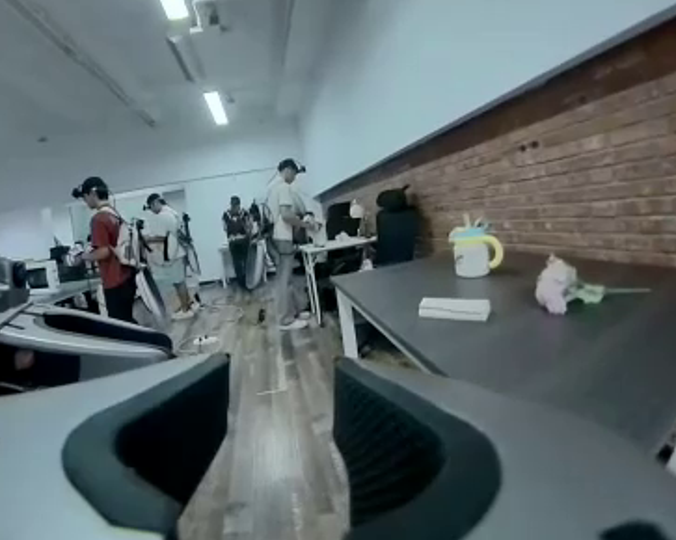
How much distance separates the camera from the point at (x=338, y=95)?
[a] 5 feet
[b] 9 feet
=> b
Would the point at (x=419, y=190) be farther from the viewpoint than the point at (x=304, y=399)?
[a] No
[b] Yes
=> b
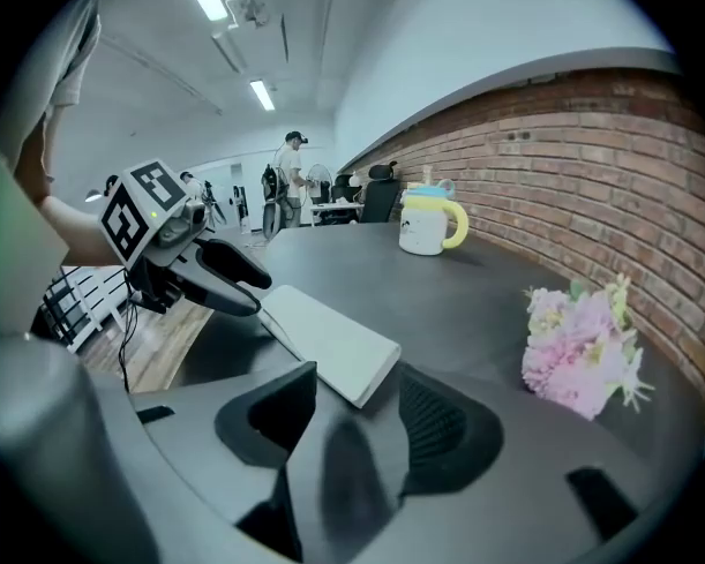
How much distance separates the camera from the point at (x=357, y=194)?
[a] 7 feet
[b] 4 feet
=> a
Would the point at (x=410, y=311) be farther from the viewpoint than the point at (x=336, y=292)?
[a] Yes
[b] No
=> b
